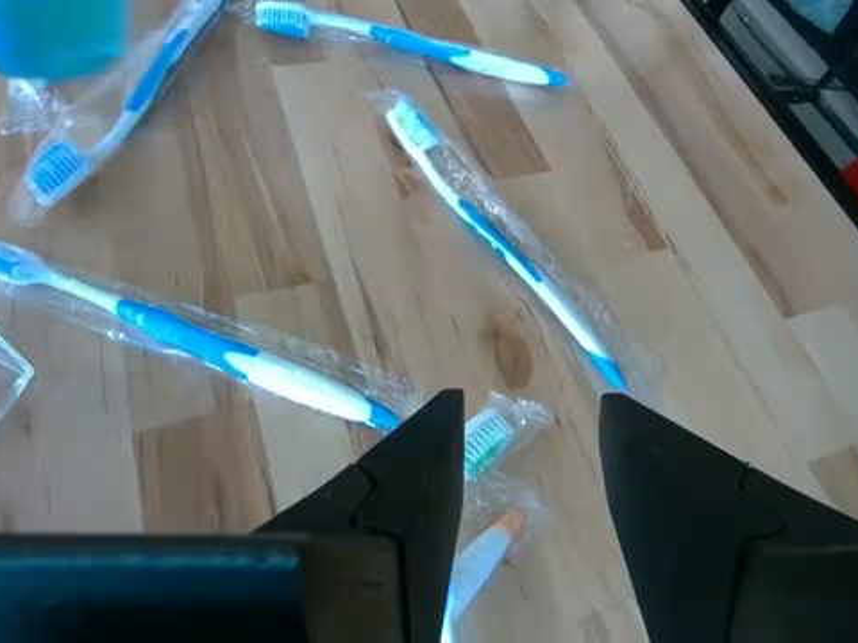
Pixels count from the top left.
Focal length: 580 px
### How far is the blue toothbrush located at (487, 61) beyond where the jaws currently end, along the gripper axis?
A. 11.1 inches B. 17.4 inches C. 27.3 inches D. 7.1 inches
A. 11.1 inches

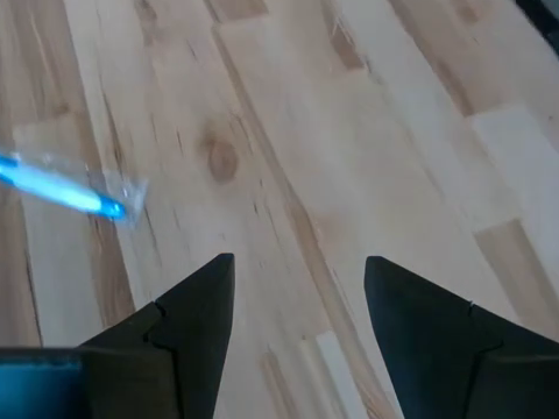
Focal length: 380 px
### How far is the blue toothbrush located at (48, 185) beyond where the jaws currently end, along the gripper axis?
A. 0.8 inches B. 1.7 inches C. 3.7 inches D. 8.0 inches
C. 3.7 inches

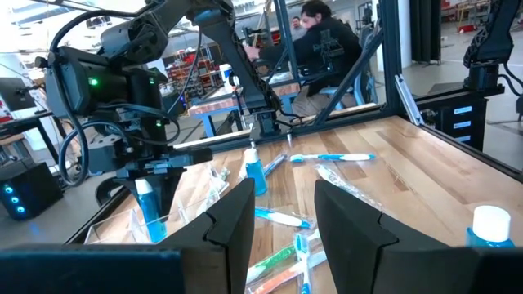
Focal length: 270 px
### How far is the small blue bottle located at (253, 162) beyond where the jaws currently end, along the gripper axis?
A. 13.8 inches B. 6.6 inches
A. 13.8 inches

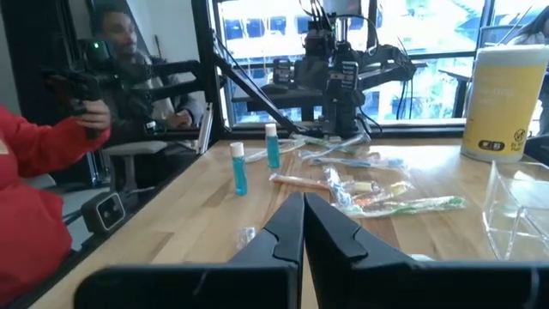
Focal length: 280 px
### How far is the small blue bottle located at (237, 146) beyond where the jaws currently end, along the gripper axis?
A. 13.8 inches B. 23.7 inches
A. 13.8 inches

